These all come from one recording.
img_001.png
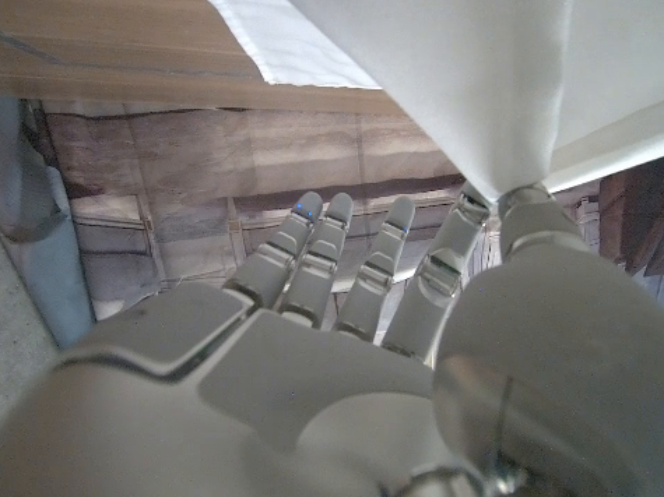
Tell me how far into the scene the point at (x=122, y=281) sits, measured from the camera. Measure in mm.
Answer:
726 mm.
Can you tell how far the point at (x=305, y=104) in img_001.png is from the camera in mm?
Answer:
619 mm.
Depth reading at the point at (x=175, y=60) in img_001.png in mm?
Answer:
390 mm.
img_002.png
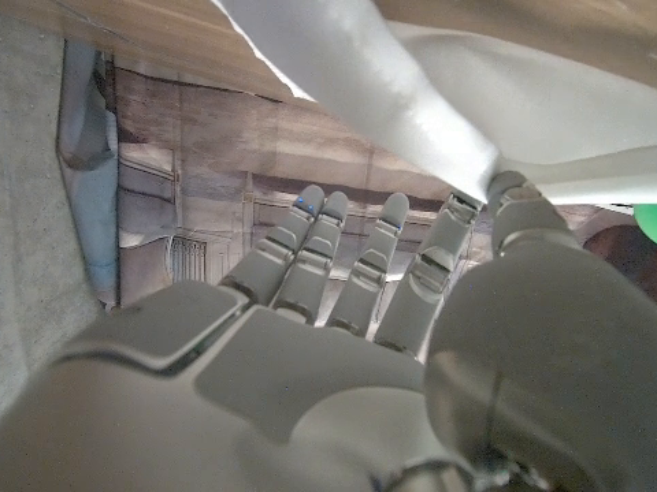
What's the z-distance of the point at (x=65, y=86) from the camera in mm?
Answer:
690 mm.
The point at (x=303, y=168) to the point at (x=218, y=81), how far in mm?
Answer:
246 mm.
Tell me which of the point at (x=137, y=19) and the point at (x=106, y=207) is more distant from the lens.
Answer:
The point at (x=106, y=207).
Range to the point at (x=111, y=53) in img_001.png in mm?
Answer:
372 mm.
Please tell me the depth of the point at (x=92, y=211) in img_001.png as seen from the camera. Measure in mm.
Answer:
682 mm.
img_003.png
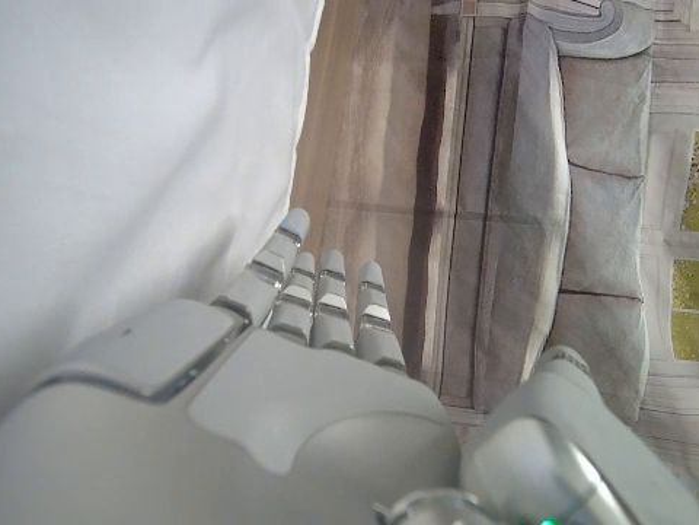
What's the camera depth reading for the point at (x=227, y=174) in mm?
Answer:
189 mm.
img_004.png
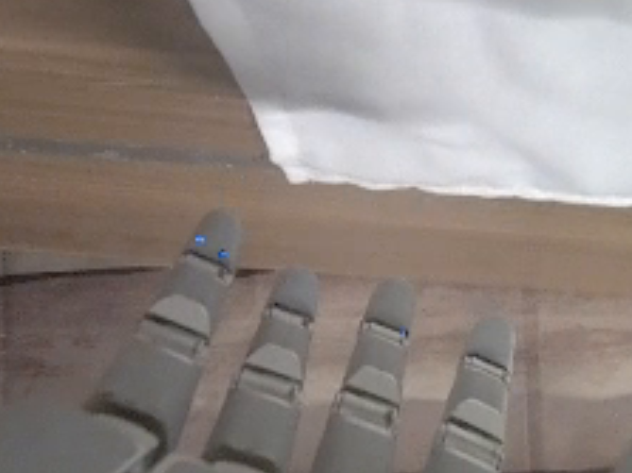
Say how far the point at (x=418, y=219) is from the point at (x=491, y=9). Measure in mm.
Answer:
198 mm.
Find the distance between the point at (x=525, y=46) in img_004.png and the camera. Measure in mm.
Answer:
192 mm.
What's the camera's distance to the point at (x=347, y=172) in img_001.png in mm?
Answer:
735 mm.
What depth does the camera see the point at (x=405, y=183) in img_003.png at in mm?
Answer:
540 mm.
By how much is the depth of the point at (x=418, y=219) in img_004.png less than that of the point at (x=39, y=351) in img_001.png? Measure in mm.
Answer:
301 mm.
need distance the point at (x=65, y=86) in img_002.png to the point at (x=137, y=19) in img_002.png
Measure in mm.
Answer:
509 mm.
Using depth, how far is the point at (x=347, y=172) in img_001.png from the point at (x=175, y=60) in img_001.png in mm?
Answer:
410 mm.
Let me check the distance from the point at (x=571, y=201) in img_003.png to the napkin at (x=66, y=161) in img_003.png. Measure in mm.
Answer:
585 mm.
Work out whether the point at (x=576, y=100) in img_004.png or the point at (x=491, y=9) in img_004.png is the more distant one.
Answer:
The point at (x=576, y=100) in img_004.png.
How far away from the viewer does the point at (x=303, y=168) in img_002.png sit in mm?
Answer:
795 mm.
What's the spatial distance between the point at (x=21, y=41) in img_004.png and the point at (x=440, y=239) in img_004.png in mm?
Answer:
259 mm.
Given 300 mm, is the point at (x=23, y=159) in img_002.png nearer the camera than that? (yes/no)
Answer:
No.
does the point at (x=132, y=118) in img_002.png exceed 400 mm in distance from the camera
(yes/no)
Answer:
Yes.
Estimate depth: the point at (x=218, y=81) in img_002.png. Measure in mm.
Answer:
692 mm.
